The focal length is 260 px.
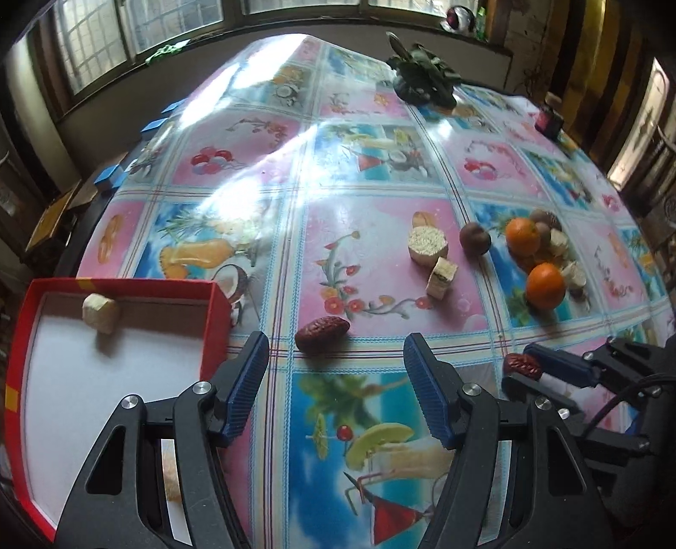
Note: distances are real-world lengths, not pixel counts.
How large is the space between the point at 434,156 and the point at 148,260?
30.4 centimetres

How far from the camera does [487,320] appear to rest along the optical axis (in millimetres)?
157

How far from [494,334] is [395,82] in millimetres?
398

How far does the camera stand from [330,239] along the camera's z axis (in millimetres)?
194

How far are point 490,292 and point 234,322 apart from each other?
0.18 m

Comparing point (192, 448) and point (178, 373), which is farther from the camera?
point (178, 373)

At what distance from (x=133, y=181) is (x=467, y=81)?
0.72 metres

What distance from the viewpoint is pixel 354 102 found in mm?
330

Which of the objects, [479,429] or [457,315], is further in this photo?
[457,315]

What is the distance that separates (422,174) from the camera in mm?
236

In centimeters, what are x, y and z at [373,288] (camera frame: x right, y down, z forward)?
(2.3, 0.9, 17.2)

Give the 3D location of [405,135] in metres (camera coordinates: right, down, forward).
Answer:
(0.082, -0.169, 0.280)

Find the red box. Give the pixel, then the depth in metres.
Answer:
[217,320], 0.134 metres

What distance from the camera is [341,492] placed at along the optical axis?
10.5cm

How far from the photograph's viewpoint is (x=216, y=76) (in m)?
0.29

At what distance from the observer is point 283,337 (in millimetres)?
154

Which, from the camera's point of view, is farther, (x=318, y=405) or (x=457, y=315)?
(x=457, y=315)

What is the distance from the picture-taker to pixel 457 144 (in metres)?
0.28
